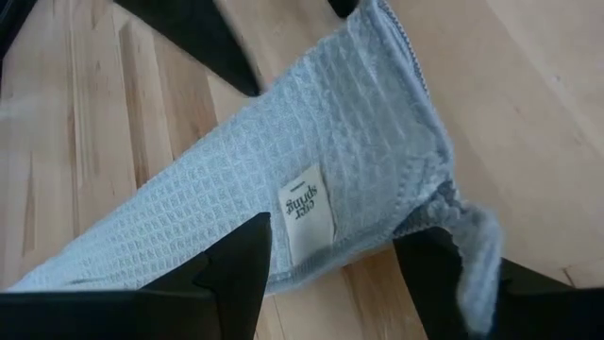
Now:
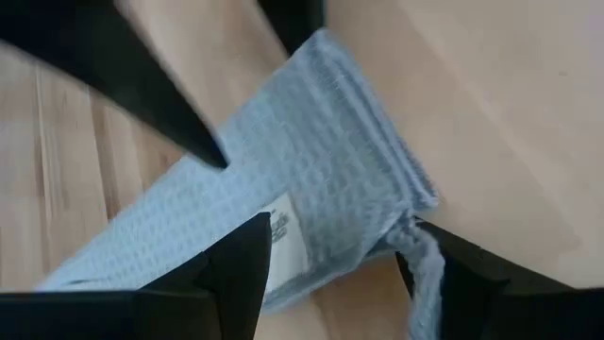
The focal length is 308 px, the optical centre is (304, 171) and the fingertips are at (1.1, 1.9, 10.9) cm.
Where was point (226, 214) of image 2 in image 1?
[259, 186]
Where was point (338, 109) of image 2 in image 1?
[383, 72]
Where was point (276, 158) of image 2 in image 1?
[315, 127]
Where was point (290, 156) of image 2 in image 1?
[329, 125]
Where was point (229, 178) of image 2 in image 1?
[263, 148]
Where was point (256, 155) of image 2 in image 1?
[294, 124]
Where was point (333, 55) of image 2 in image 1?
[383, 16]
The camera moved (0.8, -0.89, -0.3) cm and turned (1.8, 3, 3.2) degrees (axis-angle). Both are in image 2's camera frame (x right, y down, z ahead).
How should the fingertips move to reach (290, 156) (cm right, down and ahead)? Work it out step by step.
Match in image 1: (329, 125)
Lens distortion: small
With the camera's turn undone = (329, 125) rotated by (-1.8, -3, -3.2) degrees = (310, 134)
Parallax in y = 134 − 156 = -22 px
Pixels from centre = 134 − 171 = -37 px
Depth = (focal length × move down − pixels from centre × move ahead) ÷ parallax = (308 × (-0.89) − (-37) × (-0.3)) ÷ (-22) = (-274.12 − 11.1) ÷ (-22) = -285.22 ÷ (-22) = 13.0 cm
Right of the camera = (x − centre x) × depth ÷ focal length = (290 − 304) × 13.0 ÷ 308 = -0.6 cm
Down from the camera = (y − centre y) × depth ÷ focal length = (156 − 171) × 13.0 ÷ 308 = -0.6 cm
Offset = (right, down, depth) − fingertips = (-0.6, -0.6, 13.0) − (1.1, 1.9, 10.9) = (-1.7, -2.5, 2.1) cm
Between the fingers? no
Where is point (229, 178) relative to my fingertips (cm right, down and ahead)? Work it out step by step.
Match in image 1: (263, 148)
Lens distortion: small
With the camera's turn undone = (263, 148) rotated by (-1.8, -3, -3.2) degrees = (246, 160)
Parallax in y = 160 − 178 = -18 px
Pixels from centre = 160 − 171 = -11 px
Depth = (focal length × move down − pixels from centre × move ahead) ÷ parallax = (308 × (-0.89) − (-11) × (-0.3)) ÷ (-18) = (-274.12 − 3.3) ÷ (-18) = -277.42 ÷ (-18) = 15.4 cm
Right of the camera = (x − centre x) × depth ÷ focal length = (229 − 304) × 15.4 ÷ 308 = -3.8 cm
Down from the camera = (y − centre y) × depth ÷ focal length = (178 − 171) × 15.4 ÷ 308 = 0.3 cm
Offset = (right, down, depth) − fingertips = (-3.8, 0.3, 15.4) − (1.1, 1.9, 10.9) = (-4.9, -1.6, 4.5) cm
Between the fingers? no
